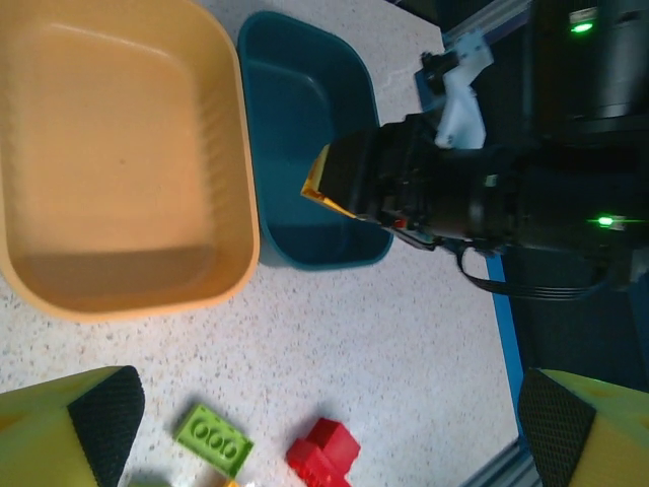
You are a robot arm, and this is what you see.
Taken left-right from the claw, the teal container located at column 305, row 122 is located 3.0 cm left.
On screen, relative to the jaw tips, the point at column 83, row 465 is lower.
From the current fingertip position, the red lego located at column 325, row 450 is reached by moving 0.4 cm left, 25.8 cm down and 16.5 cm forward.
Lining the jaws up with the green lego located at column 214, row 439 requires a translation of 9.4 cm left and 21.7 cm down.
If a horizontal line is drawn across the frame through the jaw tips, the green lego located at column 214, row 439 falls below it.
